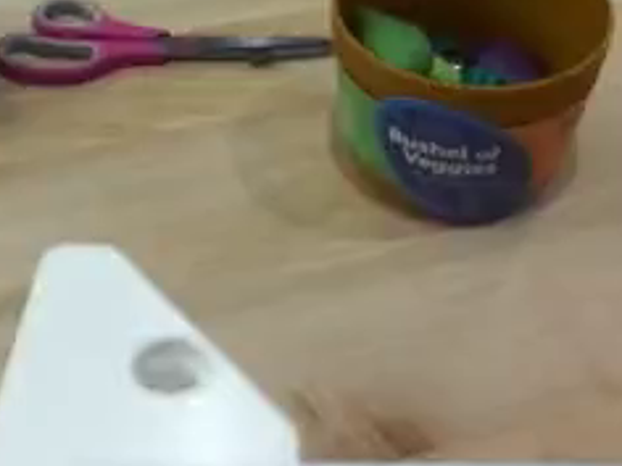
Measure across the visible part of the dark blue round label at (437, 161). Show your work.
True size: about 7.1 cm
Opposite edges: (383, 161), (531, 161)
Apparent size = 531 - 383 = 148 px
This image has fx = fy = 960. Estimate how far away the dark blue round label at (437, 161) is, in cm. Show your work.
Depth = focal length * true size / apparent size = 960 * 7.1 / 148 = 46.1 cm
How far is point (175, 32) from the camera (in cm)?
64.1
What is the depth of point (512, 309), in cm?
46.0
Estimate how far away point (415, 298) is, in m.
0.465
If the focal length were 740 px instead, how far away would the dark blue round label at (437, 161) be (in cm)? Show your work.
Depth = focal length * true size / apparent size = 740 * 7.1 / 148 = 35.5 cm
